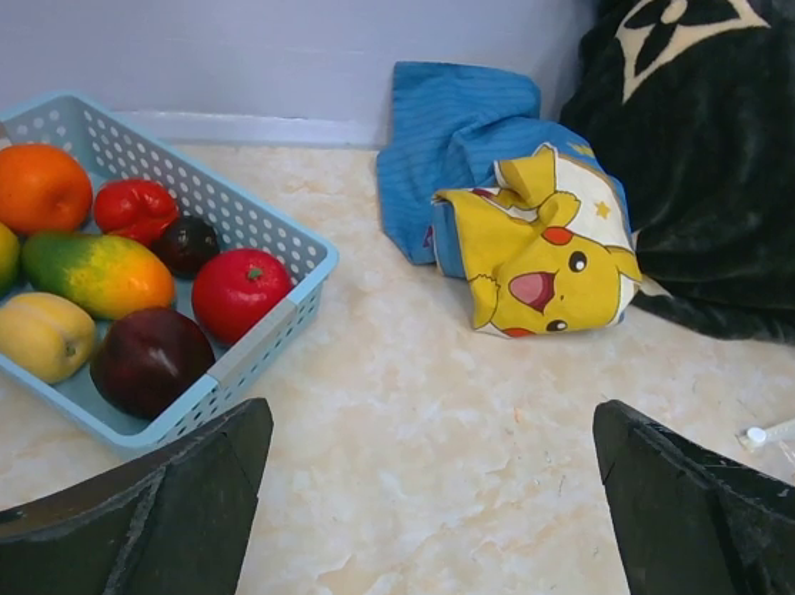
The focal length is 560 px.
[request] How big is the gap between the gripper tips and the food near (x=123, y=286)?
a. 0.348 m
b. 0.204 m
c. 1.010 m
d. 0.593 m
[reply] a.
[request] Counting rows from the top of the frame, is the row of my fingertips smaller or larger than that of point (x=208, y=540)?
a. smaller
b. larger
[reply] a.
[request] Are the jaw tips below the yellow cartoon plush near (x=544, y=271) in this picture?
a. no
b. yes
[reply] b.
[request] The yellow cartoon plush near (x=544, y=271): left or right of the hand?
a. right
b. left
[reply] a.
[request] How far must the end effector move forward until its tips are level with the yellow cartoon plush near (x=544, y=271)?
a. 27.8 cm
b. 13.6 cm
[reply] a.
